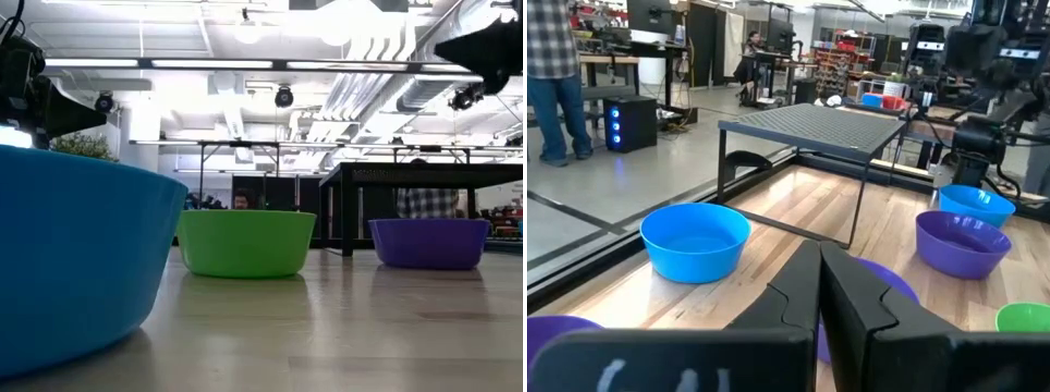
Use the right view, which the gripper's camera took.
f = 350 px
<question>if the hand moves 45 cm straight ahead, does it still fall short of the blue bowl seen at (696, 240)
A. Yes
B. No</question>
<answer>B</answer>
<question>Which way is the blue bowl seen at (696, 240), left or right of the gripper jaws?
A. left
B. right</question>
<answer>A</answer>
